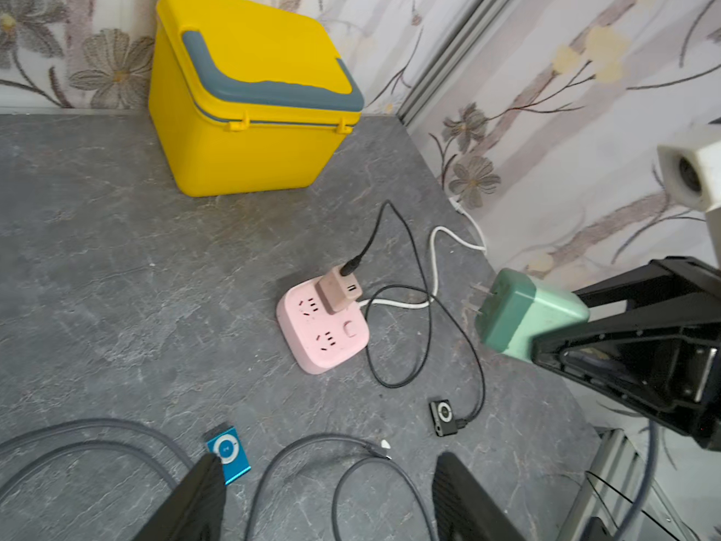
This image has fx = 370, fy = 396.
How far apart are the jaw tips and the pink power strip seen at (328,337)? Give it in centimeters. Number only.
33.1

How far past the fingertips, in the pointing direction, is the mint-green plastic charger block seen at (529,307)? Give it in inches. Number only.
4.0

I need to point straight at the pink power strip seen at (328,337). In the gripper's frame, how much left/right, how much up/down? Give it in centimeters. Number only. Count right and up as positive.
0.5, -17.5

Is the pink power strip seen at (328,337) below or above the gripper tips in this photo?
above

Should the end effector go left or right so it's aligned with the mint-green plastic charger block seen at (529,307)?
right

